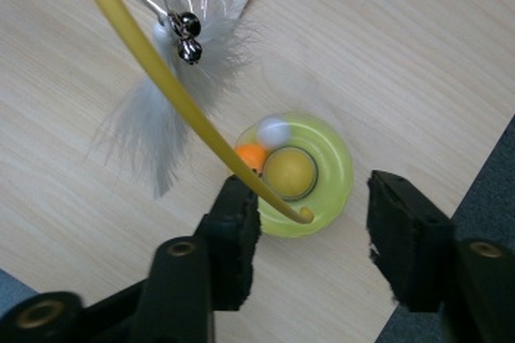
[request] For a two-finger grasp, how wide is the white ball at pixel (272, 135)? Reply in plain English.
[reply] Maybe 2.4cm.
